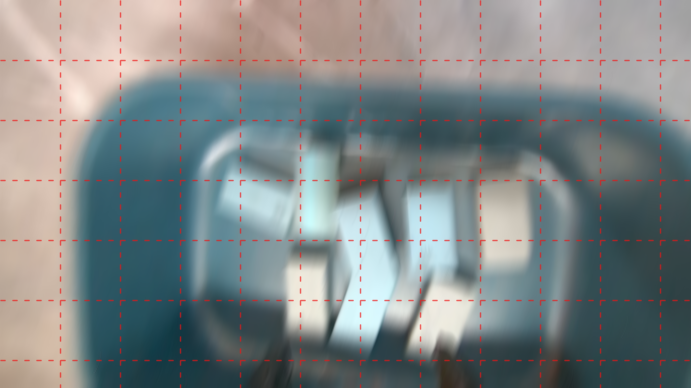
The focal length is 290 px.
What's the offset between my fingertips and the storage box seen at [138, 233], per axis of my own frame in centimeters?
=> left: 11.7, then up: 0.4, then forward: 6.2
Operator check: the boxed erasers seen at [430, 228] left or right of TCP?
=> right
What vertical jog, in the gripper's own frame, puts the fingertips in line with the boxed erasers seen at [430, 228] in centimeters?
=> up: 0.3
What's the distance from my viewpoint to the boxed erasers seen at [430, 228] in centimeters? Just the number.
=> 15.5
